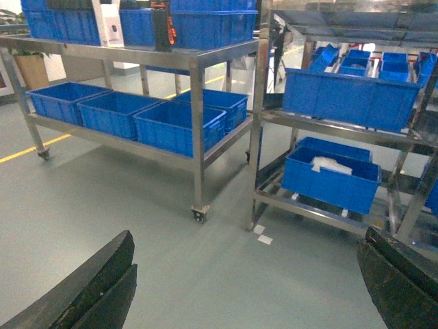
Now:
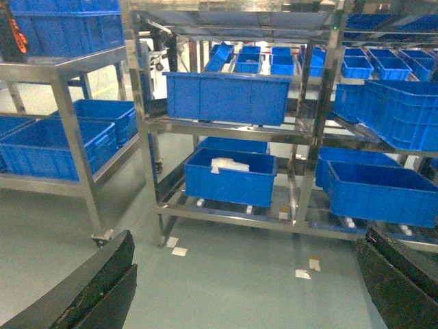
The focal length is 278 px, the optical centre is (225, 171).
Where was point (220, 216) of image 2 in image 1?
[312, 213]
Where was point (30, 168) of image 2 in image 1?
[155, 140]
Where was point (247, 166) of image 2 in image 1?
[350, 169]
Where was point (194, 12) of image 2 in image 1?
[329, 13]
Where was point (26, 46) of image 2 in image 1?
[174, 39]
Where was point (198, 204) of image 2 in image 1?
[293, 198]
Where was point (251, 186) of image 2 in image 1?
[351, 190]
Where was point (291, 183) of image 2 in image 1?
[390, 198]
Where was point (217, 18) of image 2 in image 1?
[351, 19]
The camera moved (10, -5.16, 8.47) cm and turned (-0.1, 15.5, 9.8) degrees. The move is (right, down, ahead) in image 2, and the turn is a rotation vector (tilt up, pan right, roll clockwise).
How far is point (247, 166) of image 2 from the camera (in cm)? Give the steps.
In image 1: (350, 169)
Lens distortion: small
With the camera's turn undone = (350, 169) rotated by (0.1, -15.5, -9.8) degrees = (266, 155)
Shift in x = 266 - 247 = 19 px
Pixels from centre = 266 - 225 = 41 px
Depth = (focal length * move right - pixels from centre * move ahead) / shift = (278 * 10 - 41 * 8.47) / 19 = (2780 - 347.27) / 19 = 2432.73 / 19 = 128.0 cm
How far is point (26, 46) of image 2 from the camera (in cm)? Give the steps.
In image 1: (174, 39)
Lens distortion: small
With the camera's turn undone = (174, 39) rotated by (0.1, -15.5, -9.8) degrees = (65, 43)
Shift in x = 65 - 26 = 39 px
Pixels from centre = 65 - 225 = -160 px
Depth = (focal length * move right - pixels from centre * move ahead) / shift = (278 * 10 - (-160) * 8.47) / 39 = (2780 - (-1355.2)) / 39 = 4135.2 / 39 = 106.0 cm
